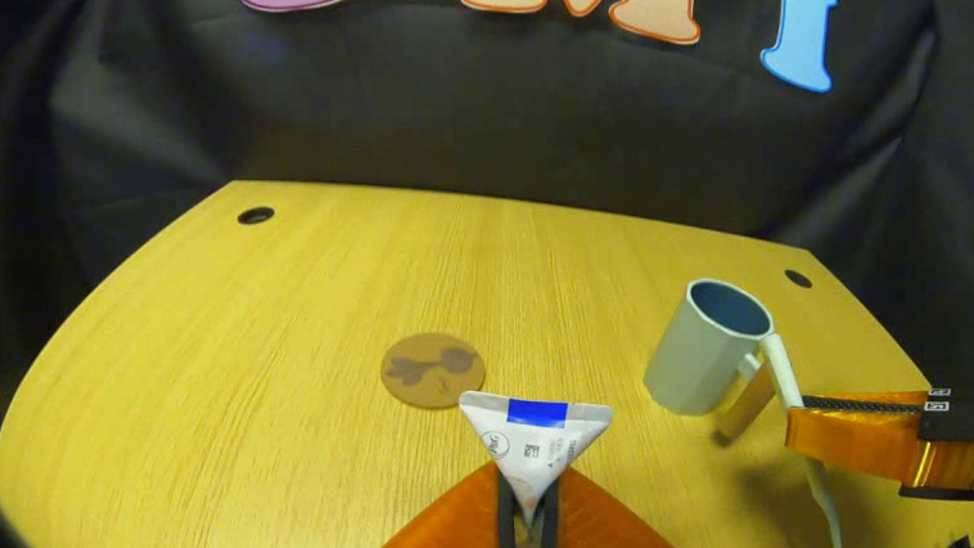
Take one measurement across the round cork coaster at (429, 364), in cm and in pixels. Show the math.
Real span ≈ 8.5 cm
Edge pixels: (382, 370), (485, 370)
Span in pixels = 485 − 382 = 103 px
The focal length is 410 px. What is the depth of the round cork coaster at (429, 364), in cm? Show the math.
Depth = focal length × real span / span in pixels = 410 × 8.5 / 103 = 33.8 cm
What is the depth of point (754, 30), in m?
0.43
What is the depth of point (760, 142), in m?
0.57
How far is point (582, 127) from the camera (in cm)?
55.2
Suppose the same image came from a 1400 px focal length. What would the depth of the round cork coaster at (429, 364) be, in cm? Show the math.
Depth = focal length × real span / span in pixels = 1400 × 8.5 / 103 = 115.5 cm
